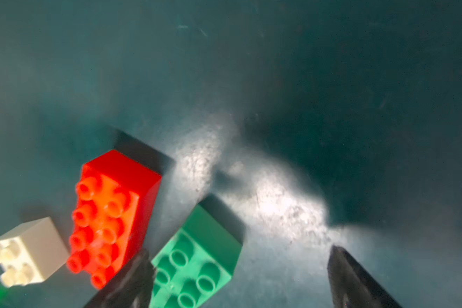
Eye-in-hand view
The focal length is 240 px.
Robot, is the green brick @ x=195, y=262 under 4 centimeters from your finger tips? Yes
